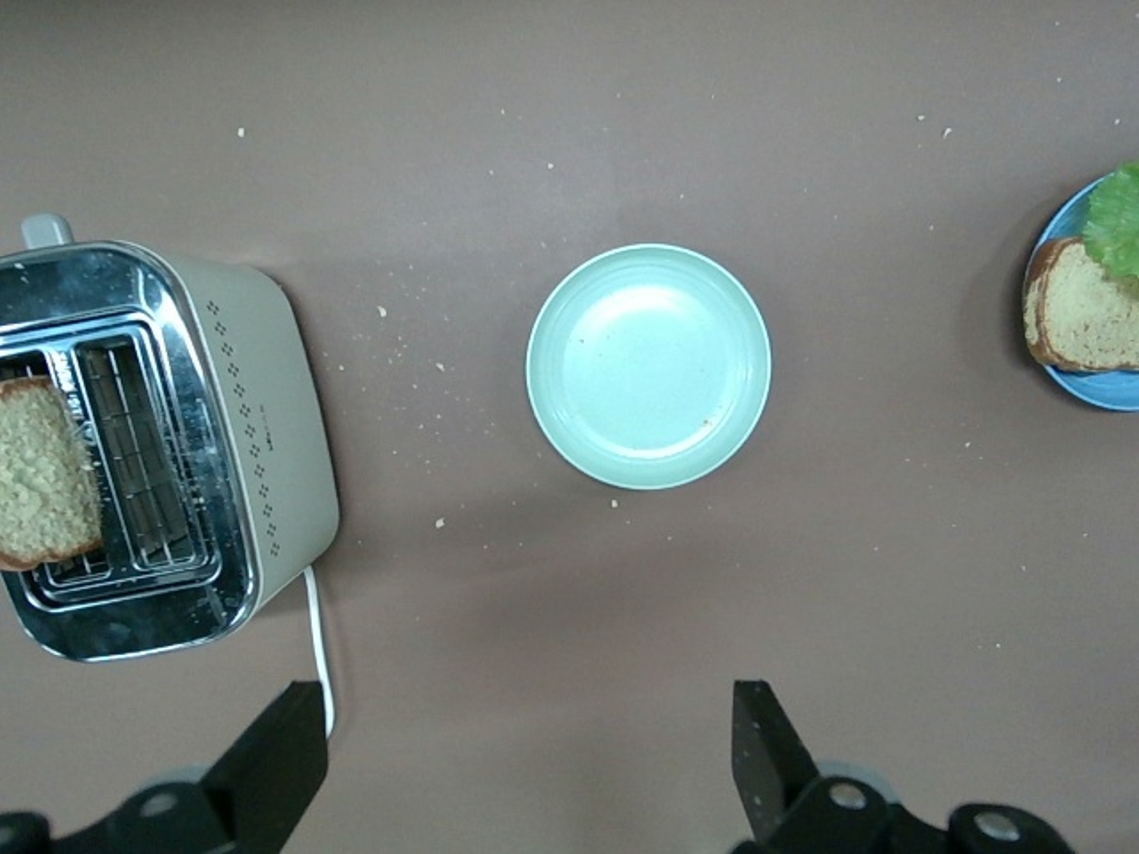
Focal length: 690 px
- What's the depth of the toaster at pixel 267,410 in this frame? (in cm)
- Approximately 47 centimetres.
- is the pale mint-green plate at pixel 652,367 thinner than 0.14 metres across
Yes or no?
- No
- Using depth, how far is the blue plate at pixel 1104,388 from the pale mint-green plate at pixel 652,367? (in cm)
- 38 centimetres
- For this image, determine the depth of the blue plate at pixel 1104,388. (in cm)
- Roughly 57 centimetres from the viewpoint.
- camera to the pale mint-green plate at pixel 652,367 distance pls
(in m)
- About 0.57 metres from the camera.
